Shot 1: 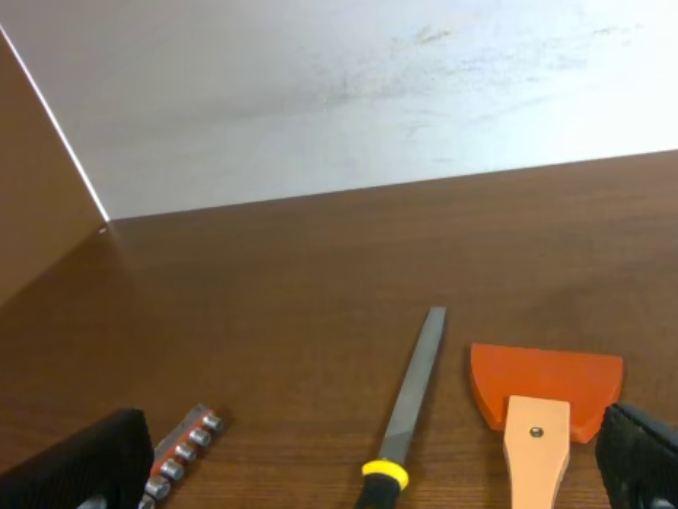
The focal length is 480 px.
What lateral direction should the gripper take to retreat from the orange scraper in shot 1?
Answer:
Left.
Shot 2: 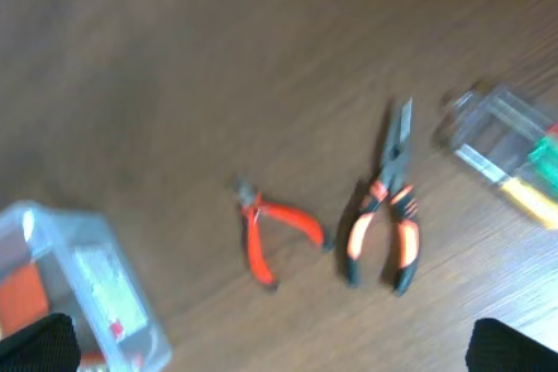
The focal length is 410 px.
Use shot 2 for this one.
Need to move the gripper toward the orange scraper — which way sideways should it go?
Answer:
Left.
